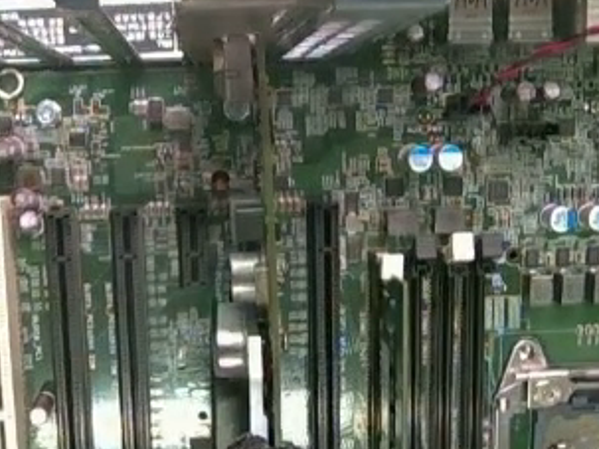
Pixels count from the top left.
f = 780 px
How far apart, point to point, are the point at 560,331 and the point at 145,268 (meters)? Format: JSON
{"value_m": 0.137}

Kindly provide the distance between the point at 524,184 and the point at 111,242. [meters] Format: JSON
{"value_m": 0.132}

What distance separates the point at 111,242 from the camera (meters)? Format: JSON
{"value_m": 0.238}

